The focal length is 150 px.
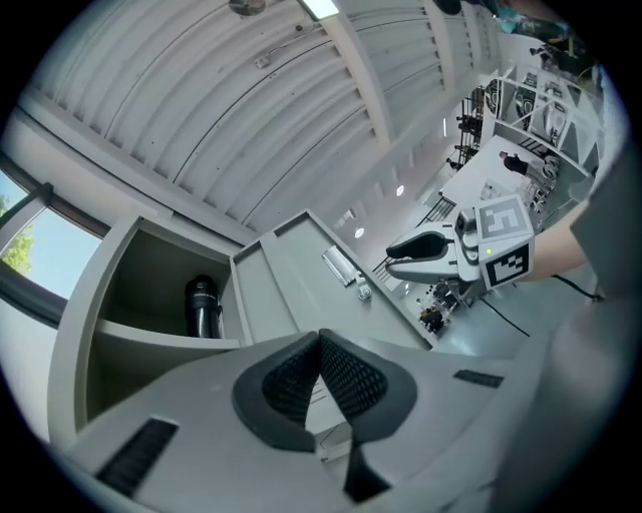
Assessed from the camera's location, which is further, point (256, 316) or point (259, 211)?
point (259, 211)

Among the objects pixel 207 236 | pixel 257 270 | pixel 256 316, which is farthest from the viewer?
pixel 207 236

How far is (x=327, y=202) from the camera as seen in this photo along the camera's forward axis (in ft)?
5.184

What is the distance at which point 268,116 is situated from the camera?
915 millimetres

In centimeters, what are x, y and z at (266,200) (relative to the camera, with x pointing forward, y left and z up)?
(138.8, 52.1, 51.7)

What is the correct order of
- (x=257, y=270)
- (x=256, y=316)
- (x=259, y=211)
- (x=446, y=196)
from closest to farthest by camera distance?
(x=256, y=316) < (x=257, y=270) < (x=259, y=211) < (x=446, y=196)

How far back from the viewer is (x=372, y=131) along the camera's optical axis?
55.18 inches

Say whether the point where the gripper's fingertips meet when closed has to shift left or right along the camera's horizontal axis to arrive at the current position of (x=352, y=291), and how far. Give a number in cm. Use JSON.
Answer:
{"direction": "right", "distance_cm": 4.9}

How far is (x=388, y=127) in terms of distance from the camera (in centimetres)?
127.4

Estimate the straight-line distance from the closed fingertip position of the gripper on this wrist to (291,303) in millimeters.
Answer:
180

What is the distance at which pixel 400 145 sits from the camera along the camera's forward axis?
4.637 feet

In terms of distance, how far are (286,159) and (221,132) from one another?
59.0 cm

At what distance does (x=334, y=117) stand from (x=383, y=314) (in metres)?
1.668

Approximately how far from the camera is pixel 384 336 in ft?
0.666

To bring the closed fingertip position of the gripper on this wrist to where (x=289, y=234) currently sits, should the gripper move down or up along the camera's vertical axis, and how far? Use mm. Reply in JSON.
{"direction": "up", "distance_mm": 102}

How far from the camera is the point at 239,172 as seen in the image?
110.0 centimetres

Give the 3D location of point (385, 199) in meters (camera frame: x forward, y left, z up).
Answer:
(7.028, -3.307, 2.713)

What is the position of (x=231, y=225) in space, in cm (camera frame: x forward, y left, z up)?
(121.7, 78.1, 24.6)

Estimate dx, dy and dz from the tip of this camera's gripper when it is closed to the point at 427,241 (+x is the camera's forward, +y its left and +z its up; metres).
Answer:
(0.096, -0.159, 0.072)

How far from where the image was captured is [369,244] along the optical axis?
23.272 ft

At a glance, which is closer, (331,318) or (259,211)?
(331,318)

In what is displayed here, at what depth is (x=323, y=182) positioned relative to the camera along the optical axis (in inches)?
62.07

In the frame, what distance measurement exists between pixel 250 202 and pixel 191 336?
1.318 m

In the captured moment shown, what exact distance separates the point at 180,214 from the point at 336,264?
1.283 metres

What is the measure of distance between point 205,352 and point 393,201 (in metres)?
8.363

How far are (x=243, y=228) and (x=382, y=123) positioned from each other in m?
1.814

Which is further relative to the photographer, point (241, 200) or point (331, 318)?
point (241, 200)
